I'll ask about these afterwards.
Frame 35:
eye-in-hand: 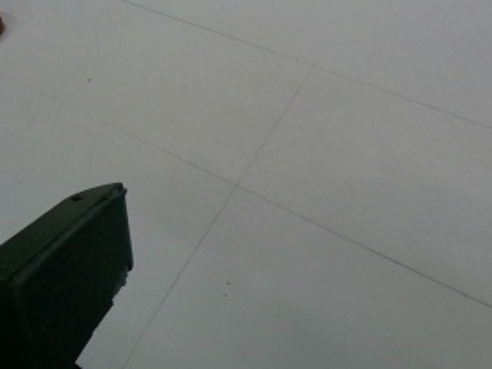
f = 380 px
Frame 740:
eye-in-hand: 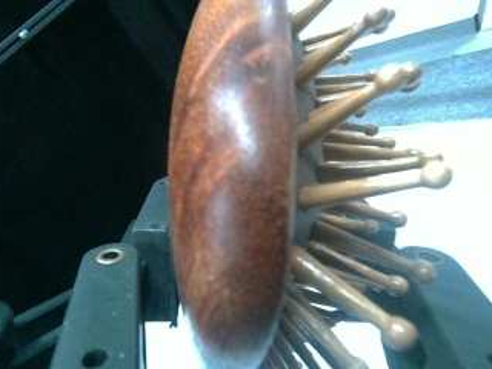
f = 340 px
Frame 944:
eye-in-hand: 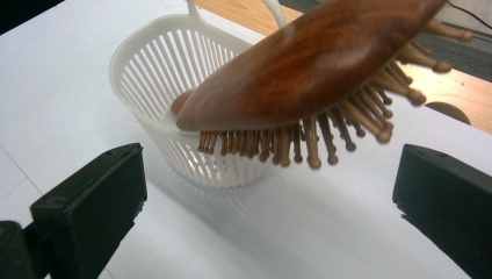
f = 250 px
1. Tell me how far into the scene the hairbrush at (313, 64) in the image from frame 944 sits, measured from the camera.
0.053 m
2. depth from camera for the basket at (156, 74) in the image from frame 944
0.229 m
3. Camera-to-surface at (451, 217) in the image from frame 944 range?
0.070 m
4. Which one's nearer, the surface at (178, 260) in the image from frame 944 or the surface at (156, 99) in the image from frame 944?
the surface at (178, 260) in the image from frame 944
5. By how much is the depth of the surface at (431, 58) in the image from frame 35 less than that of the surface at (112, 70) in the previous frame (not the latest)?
0.949 m
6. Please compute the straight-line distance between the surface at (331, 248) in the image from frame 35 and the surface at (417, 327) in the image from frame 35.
0.051 m
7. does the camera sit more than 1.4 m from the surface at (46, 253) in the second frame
no
